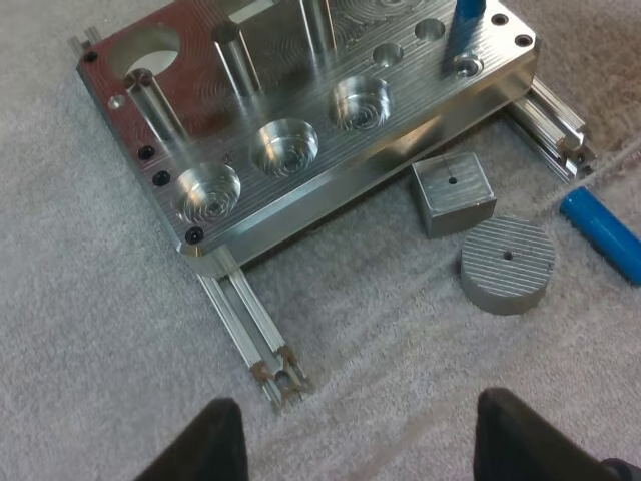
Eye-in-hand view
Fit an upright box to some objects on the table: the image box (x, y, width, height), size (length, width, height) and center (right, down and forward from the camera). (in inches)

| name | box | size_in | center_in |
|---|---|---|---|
| round grey metal block | [461, 217, 94, 99] | [1.9, 1.9, 1.1] | [4.1, 0.7, 13.5] |
| square grey metal block | [412, 153, 85, 85] | [1.6, 1.6, 1.2] | [3.1, -1.0, 14.6] |

